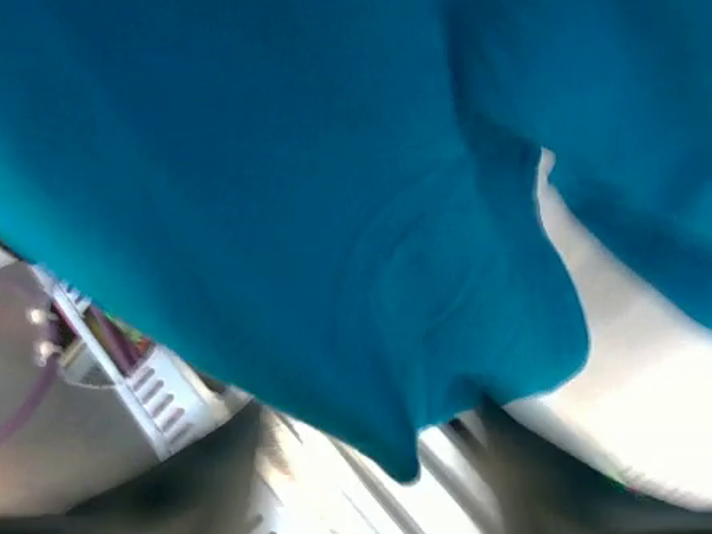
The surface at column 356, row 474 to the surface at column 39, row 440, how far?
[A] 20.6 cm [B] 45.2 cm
A
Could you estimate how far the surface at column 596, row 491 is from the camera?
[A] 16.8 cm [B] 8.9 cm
B
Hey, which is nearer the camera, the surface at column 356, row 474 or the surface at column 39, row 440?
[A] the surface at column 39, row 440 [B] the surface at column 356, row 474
B
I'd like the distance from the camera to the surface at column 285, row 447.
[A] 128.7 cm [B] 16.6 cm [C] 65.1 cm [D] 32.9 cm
D
